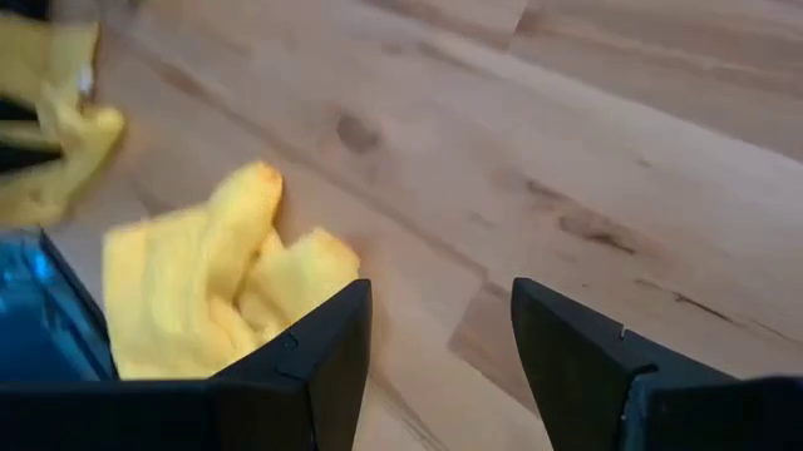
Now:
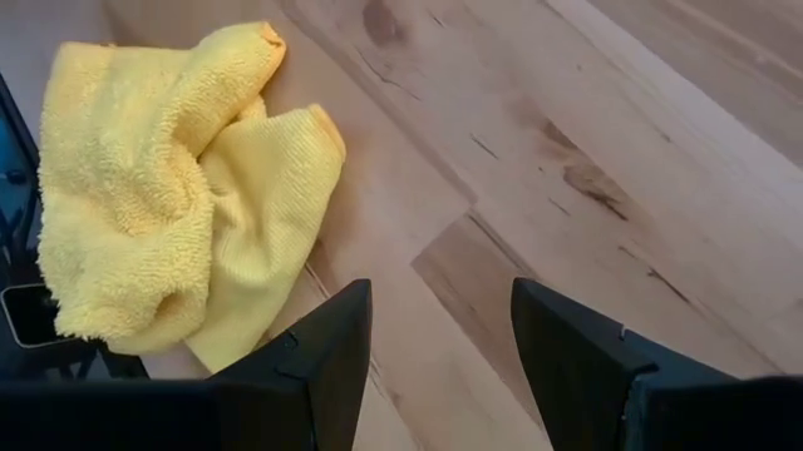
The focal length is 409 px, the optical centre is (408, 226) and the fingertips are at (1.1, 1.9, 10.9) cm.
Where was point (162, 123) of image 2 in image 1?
[196, 281]
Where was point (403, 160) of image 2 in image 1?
[410, 252]
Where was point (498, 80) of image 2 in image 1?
[474, 155]
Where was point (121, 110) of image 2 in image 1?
[162, 279]
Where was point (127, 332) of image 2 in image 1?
out of view
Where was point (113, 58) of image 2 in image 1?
[148, 233]
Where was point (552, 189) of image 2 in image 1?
[553, 242]
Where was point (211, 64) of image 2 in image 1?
[224, 214]
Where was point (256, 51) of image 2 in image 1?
[258, 191]
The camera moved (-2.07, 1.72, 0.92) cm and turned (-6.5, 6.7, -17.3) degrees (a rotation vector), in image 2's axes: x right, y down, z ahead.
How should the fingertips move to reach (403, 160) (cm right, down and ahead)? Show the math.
In image 1: (410, 252)
Lens distortion: small
Corrected for the turn = (410, 252) rotated by (6.5, -6.7, 17.3) degrees = (362, 198)
Disparity in x = 362 - 403 = -41 px
Pixels from centre = 362 - 408 = -46 px
Depth = (focal length * move right - pixels from centre * move ahead) / disparity = (409 * (-2.07) - (-46) * 0.92) / (-41) = (-846.63 - (-42.32)) / (-41) = -804.31 / (-41) = 19.6 cm
Right of the camera = (x - centre x) * depth / focal length = (403 - 408) * 19.6 / 409 = -0.2 cm
Down from the camera = (y - centre y) * depth / focal length = (160 - 226) * 19.6 / 409 = -3.2 cm
Offset = (right, down, depth) - fingertips = (-0.2, -3.2, 19.6) - (1.1, 1.9, 10.9) = (-1.3, -5.1, 8.7) cm
Between the fingers? no
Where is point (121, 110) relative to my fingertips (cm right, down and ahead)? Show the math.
In image 1: (162, 279)
Lens distortion: small
Corrected for the turn = (162, 279) rotated by (6.5, -6.7, 17.3) degrees = (94, 146)
Disparity in y = 146 - 110 = 36 px
Pixels from centre = 146 - 226 = -80 px
Depth = (focal length * move down - pixels from centre * move ahead) / disparity = (409 * 1.72 - (-80) * 0.92) / 36 = (703.48 - (-73.6)) / 36 = 777.08 / 36 = 21.6 cm
Right of the camera: about -15.4 cm
Down from the camera: about -6.2 cm
Offset = (right, down, depth) - fingertips = (-15.4, -6.2, 21.6) - (1.1, 1.9, 10.9) = (-16.5, -8.1, 10.7) cm
Between the fingers? no
